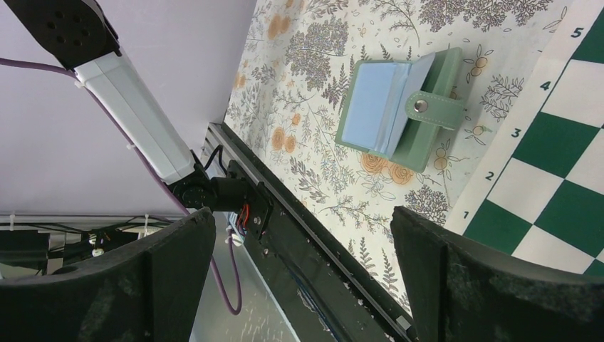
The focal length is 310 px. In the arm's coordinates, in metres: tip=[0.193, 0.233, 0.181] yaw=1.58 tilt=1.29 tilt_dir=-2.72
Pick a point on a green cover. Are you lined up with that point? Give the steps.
Green cover: at (443, 113)
Going straight down, the gripper lands at: (477, 221)
Gap right in the image ≈ 0.006 m (as if seen from straight overhead; perspective puts the point's pixel left of the landing spot)
Gap up in the image ≈ 0.080 m
Image right, in the arm's axes = (cos(yaw), sin(yaw)) = (cos(1.58), sin(1.58)) = (-0.009, 1.000)
Image up, in the arm's axes = (-sin(yaw), cos(yaw)) = (-1.000, -0.009)
Move = gap right × image right + gap up × image up = 0.006 × (-0.009, 1.000) + 0.080 × (-1.000, -0.009) = (-0.080, 0.005) m
New position = tip + move = (0.193, 0.233) + (-0.080, 0.005) = (0.113, 0.238) m
Length of the move = √((-0.080)² + 0.005²) = 0.080 m
Lined up (within 0.02 m)? 0.080 ≥ 0.02, so no
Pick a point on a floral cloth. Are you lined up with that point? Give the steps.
Floral cloth: at (311, 35)
Going straight down, the gripper lands at: (477, 221)
Gap right in the image ≈ -0.209 m
Gap up in the image ≈ 0.287 m
Image right, in the arm's axes = (cos(yaw), sin(yaw)) = (cos(1.58), sin(1.58)) = (-0.009, 1.000)
Image up, in the arm's axes = (-sin(yaw), cos(yaw)) = (-1.000, -0.009)
Move = gap right × image right + gap up × image up = -0.209 × (-0.009, 1.000) + 0.287 × (-1.000, -0.009) = (-0.285, -0.212) m
New position = tip + move = (0.193, 0.233) + (-0.285, -0.212) = (-0.092, 0.021) m
Length of the move = √((-0.285)² + (-0.212)²) = 0.355 m
Lined up (within 0.02 m)? 0.355 ≥ 0.02, so no
